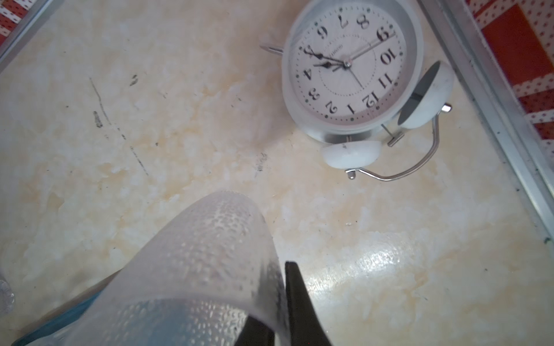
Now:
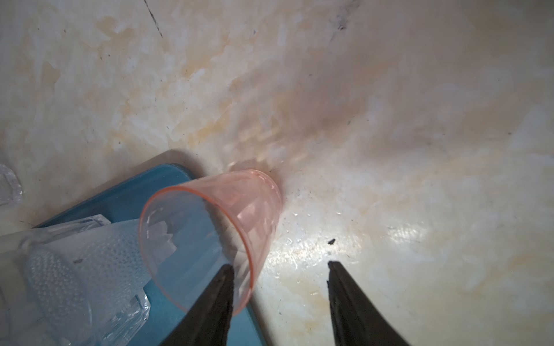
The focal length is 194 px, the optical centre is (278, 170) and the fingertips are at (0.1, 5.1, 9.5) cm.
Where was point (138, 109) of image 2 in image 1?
[130, 223]
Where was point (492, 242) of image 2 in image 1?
[368, 285]
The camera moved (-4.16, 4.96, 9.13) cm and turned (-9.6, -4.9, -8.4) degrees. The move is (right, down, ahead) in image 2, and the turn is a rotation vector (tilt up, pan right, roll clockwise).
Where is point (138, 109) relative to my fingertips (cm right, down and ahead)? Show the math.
Same point in image 1: (130, 223)
Lens distortion: small, but non-square pixels can throw off triangulation
Estimated depth ≈ 19.7 cm
Right of the camera ≈ -14.2 cm
Down from the camera ≈ -5.8 cm
From the fingertips = (right, down, depth) − fingertips = (-14.2, -5.8, 19.7) − (0.1, 5.1, 9.5) = (-14.3, -10.9, 10.2) cm
Between the fingers? no
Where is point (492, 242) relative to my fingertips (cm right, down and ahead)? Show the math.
Same point in image 1: (368, 285)
Lens distortion: small
With the camera's turn undone = (368, 285) rotated by (9.6, 4.9, 8.4) degrees = (365, 260)
Shift in x = 365 − 492 = -127 px
Pixels from centre = 365 − 278 = 87 px
Depth = (focal length × move right − pixels from centre × move ahead) ÷ shift = (194 × (-4.16) − 87 × 9.13) ÷ (-127) = (-807.04 − 794.31) ÷ (-127) = -1601.35 ÷ (-127) = 12.6 cm
Right of the camera ≈ 13.9 cm
Down from the camera ≈ 4.4 cm
From the fingertips = (right, down, depth) − fingertips = (13.9, 4.4, 12.6) − (0.1, 5.1, 9.5) = (13.8, -0.7, 3.1) cm
Between the fingers? no
